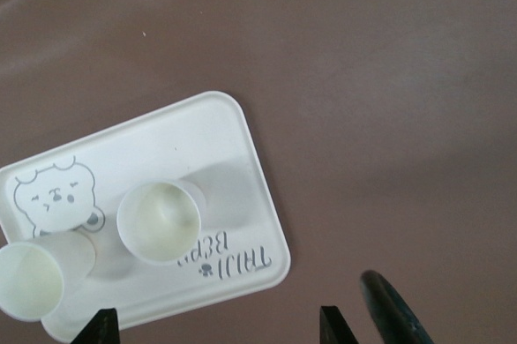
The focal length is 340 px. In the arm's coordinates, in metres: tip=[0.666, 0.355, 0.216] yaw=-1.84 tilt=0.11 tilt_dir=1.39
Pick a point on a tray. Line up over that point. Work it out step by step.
Tray: pixel (253, 165)
Going straight down, the gripper lands at: (251, 216)
Gap right in the picture ≈ 0.004 m
Gap up in the picture ≈ 0.057 m
Picture right, in the arm's axes = (cos(yaw), sin(yaw)) = (cos(-1.84), sin(-1.84)) = (-0.266, -0.964)
Picture up, in the arm's axes = (-sin(yaw), cos(yaw)) = (0.964, -0.266)
Move = gap right × picture right + gap up × picture up = 0.004 × (-0.266, -0.964) + 0.057 × (0.964, -0.266) = (0.054, -0.019) m
Goal = tip + move = (0.666, 0.355) + (0.054, -0.019) = (0.720, 0.336) m
Distance to move = √(0.054² + (-0.019)²) = 0.057 m
Lined up before the move (within 0.02 m)? 0.057 ≥ 0.02, so no
